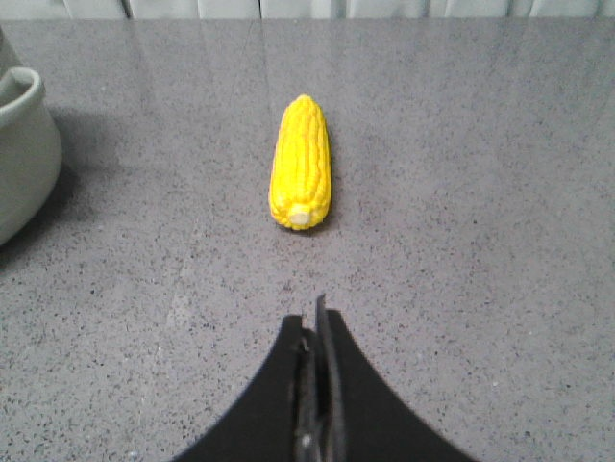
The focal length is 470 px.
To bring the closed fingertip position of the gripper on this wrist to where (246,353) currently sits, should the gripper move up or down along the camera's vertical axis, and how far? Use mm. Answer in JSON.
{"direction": "down", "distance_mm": 58}

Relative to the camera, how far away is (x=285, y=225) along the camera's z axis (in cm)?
38.5

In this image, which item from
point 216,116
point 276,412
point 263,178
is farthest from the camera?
point 216,116

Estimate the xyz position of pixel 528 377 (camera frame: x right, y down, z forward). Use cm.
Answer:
(14.3, 10.0, 30.4)

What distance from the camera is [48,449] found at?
0.918ft

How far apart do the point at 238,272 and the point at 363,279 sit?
0.097 m

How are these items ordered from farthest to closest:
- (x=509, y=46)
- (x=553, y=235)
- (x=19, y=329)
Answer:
(x=509, y=46) > (x=553, y=235) > (x=19, y=329)

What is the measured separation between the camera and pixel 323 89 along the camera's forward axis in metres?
0.558

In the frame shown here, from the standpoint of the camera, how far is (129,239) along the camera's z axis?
395 mm

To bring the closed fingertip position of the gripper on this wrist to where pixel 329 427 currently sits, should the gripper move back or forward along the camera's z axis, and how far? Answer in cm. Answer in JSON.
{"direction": "back", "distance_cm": 3.4}

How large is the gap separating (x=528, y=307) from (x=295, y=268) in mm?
171

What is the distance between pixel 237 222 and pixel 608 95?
43.9 centimetres

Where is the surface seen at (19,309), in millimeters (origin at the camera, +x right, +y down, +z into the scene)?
(-208, 65, 349)

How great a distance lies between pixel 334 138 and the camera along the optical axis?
490 millimetres

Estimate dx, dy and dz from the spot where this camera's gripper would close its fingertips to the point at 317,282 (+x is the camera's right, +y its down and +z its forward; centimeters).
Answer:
(0.7, 1.6, 24.3)

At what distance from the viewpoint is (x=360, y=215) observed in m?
0.410

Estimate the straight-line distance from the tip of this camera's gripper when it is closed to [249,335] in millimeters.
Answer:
222

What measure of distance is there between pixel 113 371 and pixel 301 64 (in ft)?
1.407

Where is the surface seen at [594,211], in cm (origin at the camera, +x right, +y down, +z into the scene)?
(24.6, -0.7, 40.5)

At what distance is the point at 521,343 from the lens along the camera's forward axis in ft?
1.051

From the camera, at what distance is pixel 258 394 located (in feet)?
0.260

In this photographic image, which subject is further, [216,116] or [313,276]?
[216,116]

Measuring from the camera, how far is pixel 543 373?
305 millimetres

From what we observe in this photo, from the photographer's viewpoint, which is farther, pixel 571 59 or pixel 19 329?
pixel 571 59

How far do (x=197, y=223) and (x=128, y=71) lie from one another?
0.967 feet

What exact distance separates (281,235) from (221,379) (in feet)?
0.426

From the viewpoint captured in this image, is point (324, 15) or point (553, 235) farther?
point (324, 15)
